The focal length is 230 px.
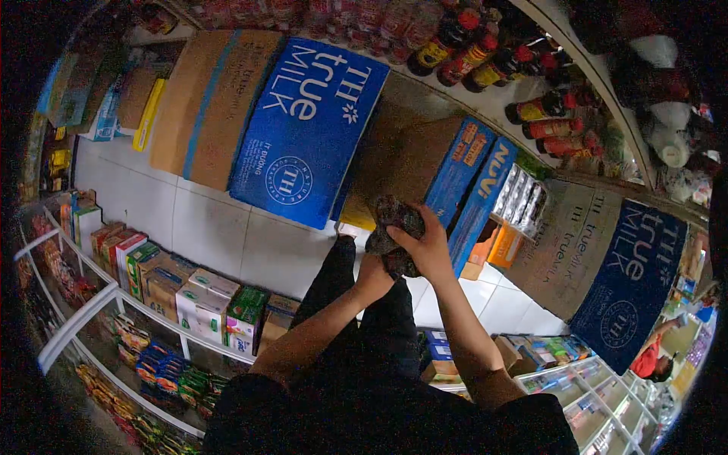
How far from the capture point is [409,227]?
1.008 feet

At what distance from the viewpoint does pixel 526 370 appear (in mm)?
1081

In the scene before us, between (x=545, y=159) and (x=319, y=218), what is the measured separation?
2.361 feet

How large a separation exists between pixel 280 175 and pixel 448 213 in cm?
36.6

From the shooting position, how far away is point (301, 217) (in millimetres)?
532

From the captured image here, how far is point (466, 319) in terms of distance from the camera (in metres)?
0.301

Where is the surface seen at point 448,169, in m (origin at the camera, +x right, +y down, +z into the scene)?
(0.119, -0.093, 0.338)

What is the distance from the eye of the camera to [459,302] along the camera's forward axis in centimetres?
30.4

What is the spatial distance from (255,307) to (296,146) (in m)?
0.784

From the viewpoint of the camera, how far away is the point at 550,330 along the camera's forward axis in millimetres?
1414

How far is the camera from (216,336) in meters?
0.806

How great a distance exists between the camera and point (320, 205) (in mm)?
522

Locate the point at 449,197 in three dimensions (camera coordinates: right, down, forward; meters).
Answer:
(0.123, -0.051, 0.351)

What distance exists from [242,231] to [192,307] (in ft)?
1.530

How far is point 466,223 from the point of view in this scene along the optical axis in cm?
36.9

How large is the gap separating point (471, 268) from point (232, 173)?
2.373ft

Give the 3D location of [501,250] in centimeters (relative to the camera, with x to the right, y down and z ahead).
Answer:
(44.1, 7.2, 69.6)
